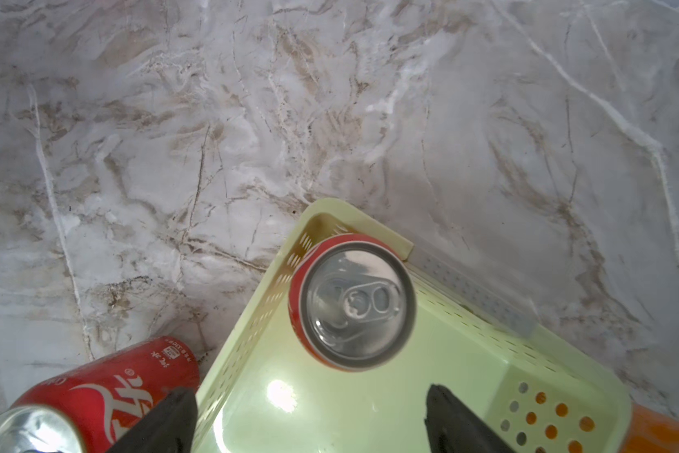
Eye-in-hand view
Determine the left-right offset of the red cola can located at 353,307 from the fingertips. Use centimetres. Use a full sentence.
The left/right gap between the gripper fingers and the red cola can located at 353,307 measures 1.9 centimetres to the right.

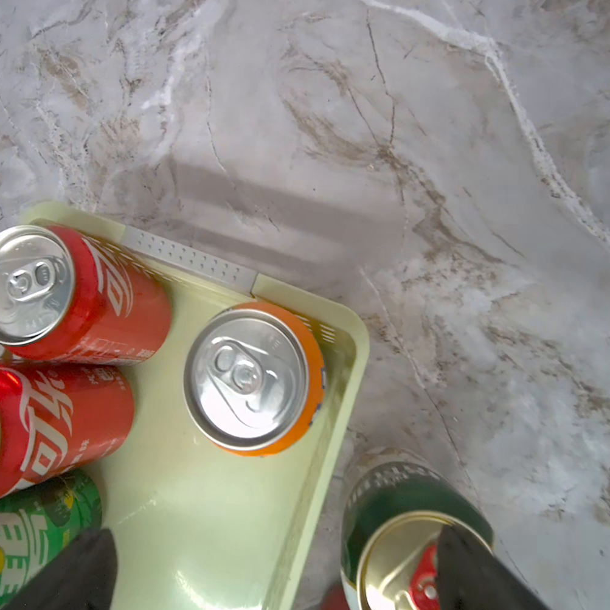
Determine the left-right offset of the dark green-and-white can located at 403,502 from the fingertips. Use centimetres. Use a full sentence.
The left/right gap between the gripper fingers and the dark green-and-white can located at 403,502 measures 5.1 centimetres to the right.

